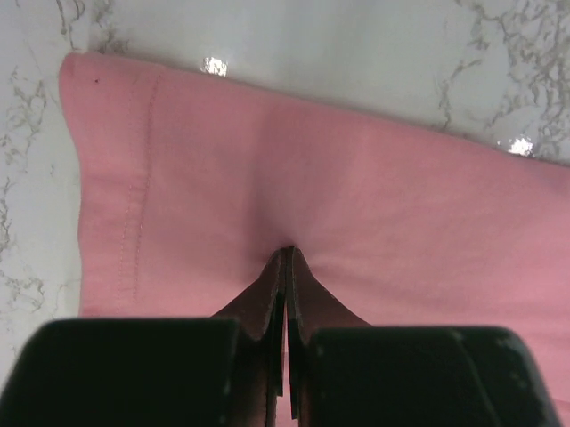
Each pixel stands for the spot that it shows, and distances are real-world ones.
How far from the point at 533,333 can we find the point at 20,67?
0.24 m

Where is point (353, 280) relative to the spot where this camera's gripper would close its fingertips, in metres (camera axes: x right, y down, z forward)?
(0.029, 0.010, 0.005)

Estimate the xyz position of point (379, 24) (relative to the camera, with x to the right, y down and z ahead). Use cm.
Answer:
(2.9, -6.2, 11.3)

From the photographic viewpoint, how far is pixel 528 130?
0.13 metres

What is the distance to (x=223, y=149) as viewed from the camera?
0.13 meters

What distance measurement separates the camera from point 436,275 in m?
0.15

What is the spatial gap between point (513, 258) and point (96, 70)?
7.05 inches

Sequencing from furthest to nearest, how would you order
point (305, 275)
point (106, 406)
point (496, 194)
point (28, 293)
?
point (28, 293), point (496, 194), point (305, 275), point (106, 406)

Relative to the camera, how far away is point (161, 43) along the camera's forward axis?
115mm

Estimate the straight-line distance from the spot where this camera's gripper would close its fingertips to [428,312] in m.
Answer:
0.07

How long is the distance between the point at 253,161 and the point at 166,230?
0.05 meters

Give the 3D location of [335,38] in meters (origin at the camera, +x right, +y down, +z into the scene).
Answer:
(0.015, -0.059, 0.115)

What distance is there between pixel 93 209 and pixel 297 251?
0.08 m

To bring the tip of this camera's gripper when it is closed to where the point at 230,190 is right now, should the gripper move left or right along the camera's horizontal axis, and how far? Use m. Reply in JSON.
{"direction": "left", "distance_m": 0.021}

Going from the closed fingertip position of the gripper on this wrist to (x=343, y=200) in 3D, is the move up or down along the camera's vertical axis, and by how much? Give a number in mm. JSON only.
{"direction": "up", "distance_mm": 24}

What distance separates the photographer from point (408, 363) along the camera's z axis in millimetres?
31

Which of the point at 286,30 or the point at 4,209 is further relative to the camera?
the point at 4,209

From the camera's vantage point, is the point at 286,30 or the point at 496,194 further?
the point at 496,194

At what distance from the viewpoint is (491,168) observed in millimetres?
133

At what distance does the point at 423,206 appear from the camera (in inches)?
5.52

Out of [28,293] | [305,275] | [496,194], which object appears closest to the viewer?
[305,275]

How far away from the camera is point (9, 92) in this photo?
121mm

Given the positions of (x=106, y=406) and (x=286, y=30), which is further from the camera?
(x=286, y=30)

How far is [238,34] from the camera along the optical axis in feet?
0.38

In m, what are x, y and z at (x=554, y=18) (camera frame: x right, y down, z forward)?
(0.086, -0.064, 0.113)

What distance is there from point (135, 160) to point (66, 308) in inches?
3.45

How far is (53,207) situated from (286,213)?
0.10 meters
